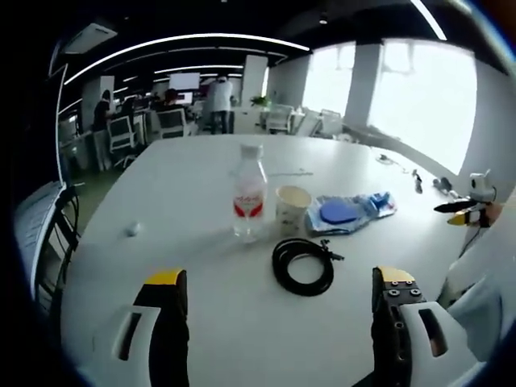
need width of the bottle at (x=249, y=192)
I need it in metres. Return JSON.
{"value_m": 0.052}

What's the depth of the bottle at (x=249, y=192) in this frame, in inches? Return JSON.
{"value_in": 9.9}

